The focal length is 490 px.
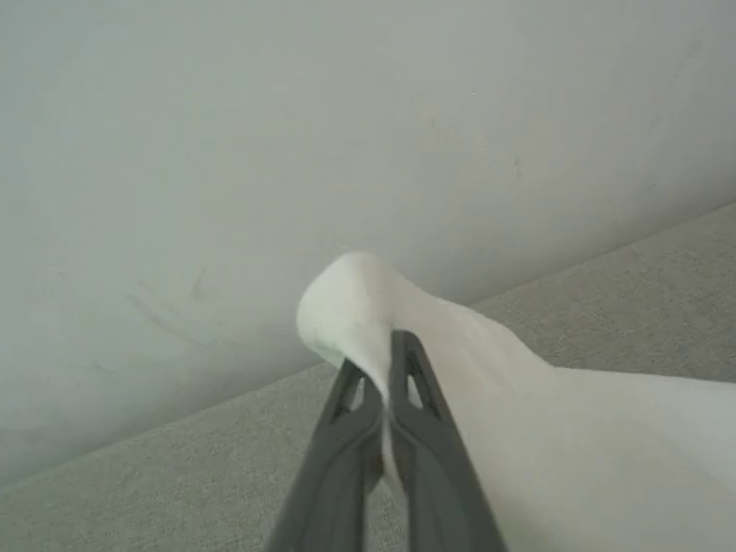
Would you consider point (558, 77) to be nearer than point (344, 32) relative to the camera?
No

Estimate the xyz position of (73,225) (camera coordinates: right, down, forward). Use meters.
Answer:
(-0.158, -0.027, 0.271)

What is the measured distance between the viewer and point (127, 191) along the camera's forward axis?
264 mm

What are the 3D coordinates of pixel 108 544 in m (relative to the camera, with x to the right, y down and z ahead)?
(-0.113, 0.118, 0.217)

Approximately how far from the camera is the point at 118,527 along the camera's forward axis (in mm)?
221

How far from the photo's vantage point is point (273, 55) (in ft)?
0.76

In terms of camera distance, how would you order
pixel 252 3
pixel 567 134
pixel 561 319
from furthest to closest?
1. pixel 567 134
2. pixel 561 319
3. pixel 252 3

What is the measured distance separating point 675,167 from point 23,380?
1.587 feet

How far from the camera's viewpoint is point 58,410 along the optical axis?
37.4 cm

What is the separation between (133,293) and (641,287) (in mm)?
300

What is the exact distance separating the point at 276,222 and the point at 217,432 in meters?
0.12

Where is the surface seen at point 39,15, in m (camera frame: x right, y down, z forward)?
(-0.134, -0.106, 0.201)

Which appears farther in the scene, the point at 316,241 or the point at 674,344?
the point at 316,241

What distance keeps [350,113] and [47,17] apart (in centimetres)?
13.5

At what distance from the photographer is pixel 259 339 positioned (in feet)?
1.20

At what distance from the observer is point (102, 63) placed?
8.60 inches

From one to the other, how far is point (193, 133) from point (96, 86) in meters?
0.04

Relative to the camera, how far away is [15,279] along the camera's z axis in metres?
0.29

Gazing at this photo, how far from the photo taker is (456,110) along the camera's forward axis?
0.27m

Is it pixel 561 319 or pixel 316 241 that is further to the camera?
pixel 316 241

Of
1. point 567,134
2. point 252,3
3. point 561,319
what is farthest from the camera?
point 567,134

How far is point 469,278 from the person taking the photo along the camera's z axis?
369mm

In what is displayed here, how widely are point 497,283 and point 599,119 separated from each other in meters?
0.14
